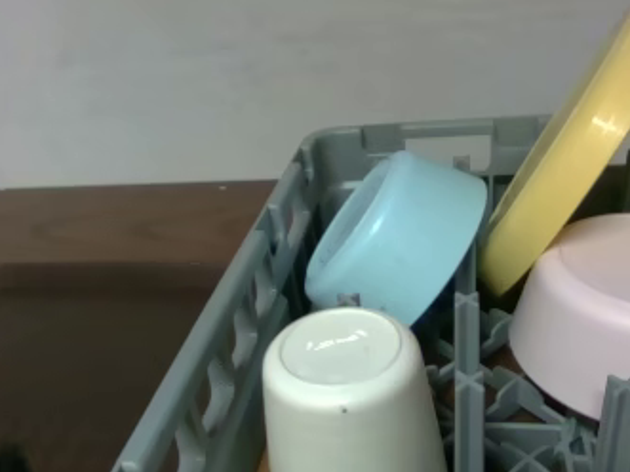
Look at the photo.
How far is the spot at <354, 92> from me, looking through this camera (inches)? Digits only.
23.3
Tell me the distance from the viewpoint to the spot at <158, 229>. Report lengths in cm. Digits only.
58.4
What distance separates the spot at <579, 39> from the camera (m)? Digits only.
0.526
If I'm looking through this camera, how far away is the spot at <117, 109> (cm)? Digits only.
65.9
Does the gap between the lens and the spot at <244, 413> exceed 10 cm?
Yes
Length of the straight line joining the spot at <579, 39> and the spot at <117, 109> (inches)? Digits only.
17.8
